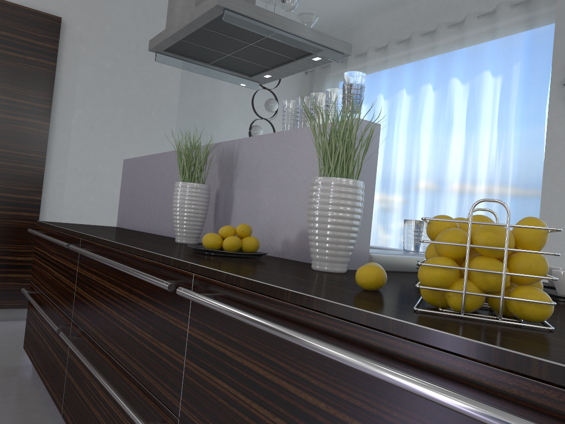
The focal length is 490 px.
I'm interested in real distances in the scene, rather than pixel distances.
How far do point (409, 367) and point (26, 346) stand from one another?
281cm

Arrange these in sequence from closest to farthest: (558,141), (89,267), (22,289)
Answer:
1. (89,267)
2. (22,289)
3. (558,141)

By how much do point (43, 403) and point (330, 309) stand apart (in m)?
2.16

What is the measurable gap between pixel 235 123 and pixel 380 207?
2.09 meters

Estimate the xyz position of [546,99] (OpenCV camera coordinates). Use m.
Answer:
(2.14, -0.92, 3.97)

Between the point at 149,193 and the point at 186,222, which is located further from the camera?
the point at 149,193

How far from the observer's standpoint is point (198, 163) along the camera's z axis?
1.99m

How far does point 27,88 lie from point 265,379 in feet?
12.6

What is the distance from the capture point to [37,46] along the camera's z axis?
394cm

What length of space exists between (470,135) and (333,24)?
249 cm

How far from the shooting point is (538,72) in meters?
4.01

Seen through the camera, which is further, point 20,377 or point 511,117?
point 511,117

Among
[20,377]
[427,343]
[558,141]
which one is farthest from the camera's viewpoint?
[558,141]

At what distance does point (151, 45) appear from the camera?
319 cm

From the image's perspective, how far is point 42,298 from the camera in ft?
8.47

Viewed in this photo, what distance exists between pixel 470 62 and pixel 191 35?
9.29ft

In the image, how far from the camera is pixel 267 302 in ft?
2.93

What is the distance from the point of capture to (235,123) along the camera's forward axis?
6.06m

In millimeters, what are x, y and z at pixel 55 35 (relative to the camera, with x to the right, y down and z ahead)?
(-1861, -1445, 4011)

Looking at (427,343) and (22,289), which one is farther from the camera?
(22,289)

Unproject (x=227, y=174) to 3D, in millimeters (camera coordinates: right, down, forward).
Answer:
(-232, -156, 2051)

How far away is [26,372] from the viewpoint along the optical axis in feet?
9.06

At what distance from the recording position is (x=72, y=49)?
13.6 feet
